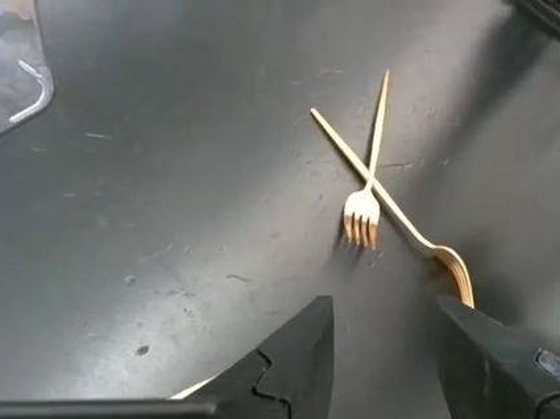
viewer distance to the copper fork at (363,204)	330 mm
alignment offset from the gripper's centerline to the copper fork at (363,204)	right 2 mm; down 31 mm
